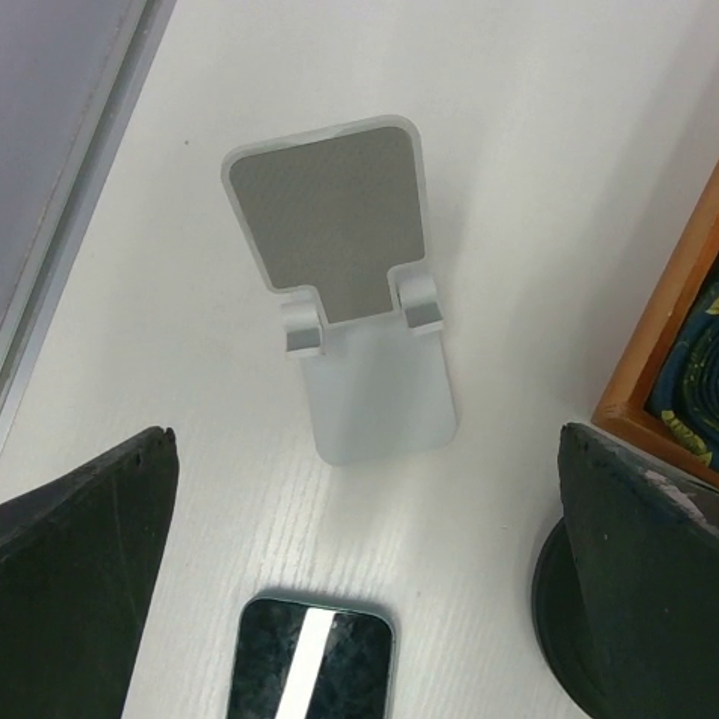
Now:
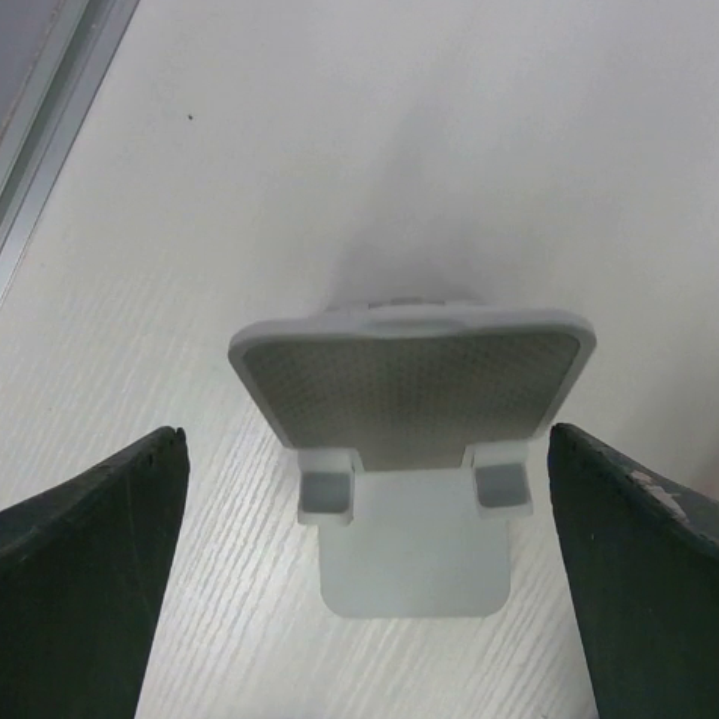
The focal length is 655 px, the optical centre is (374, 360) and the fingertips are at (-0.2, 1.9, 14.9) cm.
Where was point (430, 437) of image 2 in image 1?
[359, 261]
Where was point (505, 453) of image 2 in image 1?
[416, 283]
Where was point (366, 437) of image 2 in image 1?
[318, 270]
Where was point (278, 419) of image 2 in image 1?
[259, 252]
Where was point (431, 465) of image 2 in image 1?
[375, 308]
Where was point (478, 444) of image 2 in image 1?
[394, 268]
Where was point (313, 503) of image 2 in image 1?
[295, 345]
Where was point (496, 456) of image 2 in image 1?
[411, 287]
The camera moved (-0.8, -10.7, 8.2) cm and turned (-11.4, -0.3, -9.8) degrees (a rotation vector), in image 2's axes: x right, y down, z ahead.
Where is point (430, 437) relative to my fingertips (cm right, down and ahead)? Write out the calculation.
Match in image 1: (359, 261)
Lens distortion: small
Corrected for the turn = (359, 261) rotated by (11.4, 0.3, 9.8) degrees = (391, 121)
Parallax in y = 121 - 437 = -316 px
Pixels from centre = 121 - 360 = -239 px
Depth = (focal length · move down - pixels from centre · move ahead) / parallax = (655 · (-10.7) - (-239) · 8.2) / (-316) = (-7008.5 - (-1959.8)) / (-316) = -5048.7 / (-316) = 16.0 cm
Right of the camera = (x - centre x) · depth / focal length = (430 - 374) · 16.0 / 655 = 1.4 cm
Down from the camera = (y - centre y) · depth / focal length = (437 - 360) · 16.0 / 655 = 1.9 cm
From the fingertips = (right, down, depth) - fingertips = (1.4, 1.9, 16.0) - (-0.2, 1.9, 14.9) = (1.6, 0.0, 1.1) cm
Between the fingers? maybe
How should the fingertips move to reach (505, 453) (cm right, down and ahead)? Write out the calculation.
Match in image 1: (416, 283)
Lens distortion: small
Corrected for the turn = (416, 283) rotated by (11.4, 0.3, 9.8) degrees = (446, 156)
Parallax in y = 156 - 453 = -297 px
Pixels from centre = 156 - 360 = -204 px
Depth = (focal length · move down - pixels from centre · move ahead) / parallax = (655 · (-10.7) - (-204) · 8.2) / (-297) = (-7008.5 - (-1672.8)) / (-297) = -5335.7 / (-297) = 18.0 cm
Right of the camera = (x - centre x) · depth / focal length = (505 - 374) · 18.0 / 655 = 3.6 cm
Down from the camera = (y - centre y) · depth / focal length = (453 - 360) · 18.0 / 655 = 2.6 cm
From the fingertips = (right, down, depth) - fingertips = (3.6, 2.6, 18.0) - (-0.2, 1.9, 14.9) = (3.8, 0.7, 3.1) cm
Between the fingers? no
